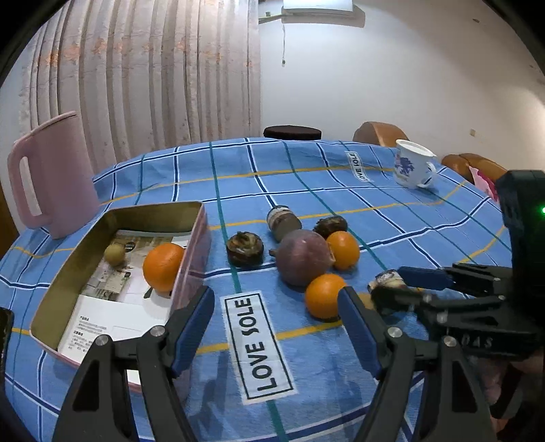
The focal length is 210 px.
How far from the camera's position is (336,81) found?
6.336ft

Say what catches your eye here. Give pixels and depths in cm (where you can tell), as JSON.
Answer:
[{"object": "small yellow-green fruit", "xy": [114, 253], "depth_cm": 18.4}, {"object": "pink jug", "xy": [51, 177]}, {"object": "large purple fruit", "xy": [301, 256], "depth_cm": 16.8}, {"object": "metal tin", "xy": [159, 217], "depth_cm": 23.5}]

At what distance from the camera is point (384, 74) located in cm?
168.9

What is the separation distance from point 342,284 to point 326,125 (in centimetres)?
262.4

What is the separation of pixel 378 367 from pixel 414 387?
104 millimetres

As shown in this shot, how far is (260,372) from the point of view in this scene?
123mm

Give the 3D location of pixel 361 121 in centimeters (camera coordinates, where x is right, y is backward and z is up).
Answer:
(106.9, -214.5, 138.9)

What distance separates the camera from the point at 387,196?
1.169 ft

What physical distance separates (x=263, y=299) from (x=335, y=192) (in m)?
0.248

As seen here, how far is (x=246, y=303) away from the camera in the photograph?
0.172 m

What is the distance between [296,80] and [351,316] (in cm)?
273.5

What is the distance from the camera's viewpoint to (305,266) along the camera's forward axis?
168mm

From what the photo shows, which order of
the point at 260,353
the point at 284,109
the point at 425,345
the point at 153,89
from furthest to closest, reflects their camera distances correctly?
the point at 284,109
the point at 153,89
the point at 260,353
the point at 425,345

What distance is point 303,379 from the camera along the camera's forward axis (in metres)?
0.118

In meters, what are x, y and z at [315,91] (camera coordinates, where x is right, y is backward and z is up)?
(0.497, -2.072, 1.737)

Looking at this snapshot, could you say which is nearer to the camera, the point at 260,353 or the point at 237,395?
the point at 237,395

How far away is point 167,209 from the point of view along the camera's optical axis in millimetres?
229

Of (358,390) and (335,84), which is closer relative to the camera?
(358,390)
